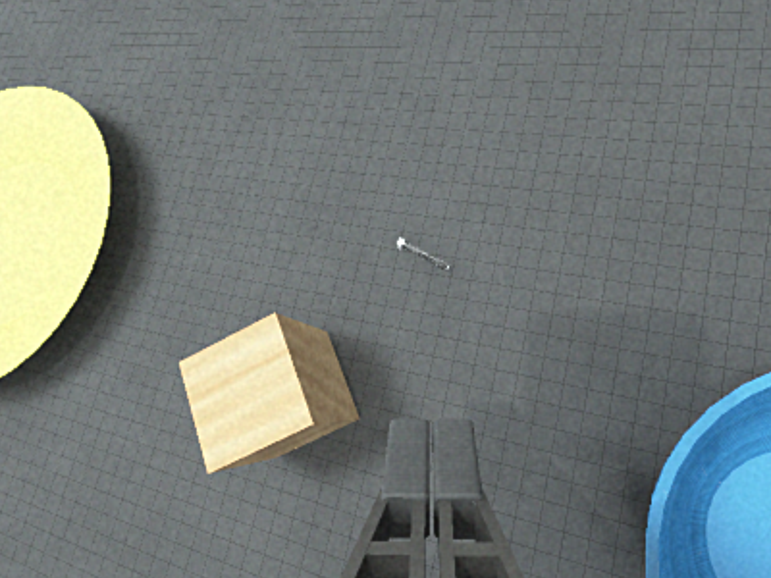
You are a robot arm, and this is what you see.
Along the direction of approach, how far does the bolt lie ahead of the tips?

9.7 centimeters or so.

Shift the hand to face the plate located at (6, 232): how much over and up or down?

Move 23.8 centimeters left and 0.1 centimeters up.

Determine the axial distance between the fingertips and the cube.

It's 4.1 centimeters.

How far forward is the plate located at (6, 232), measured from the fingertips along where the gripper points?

It's 15.4 centimeters.

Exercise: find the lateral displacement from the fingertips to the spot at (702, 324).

Probably 9.6 centimeters right.

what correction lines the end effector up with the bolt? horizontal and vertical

Slide 0.3 centimeters left and 0.9 centimeters up.

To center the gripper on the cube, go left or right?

The cube? left.

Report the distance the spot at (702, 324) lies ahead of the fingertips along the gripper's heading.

Approximately 6.4 centimeters.

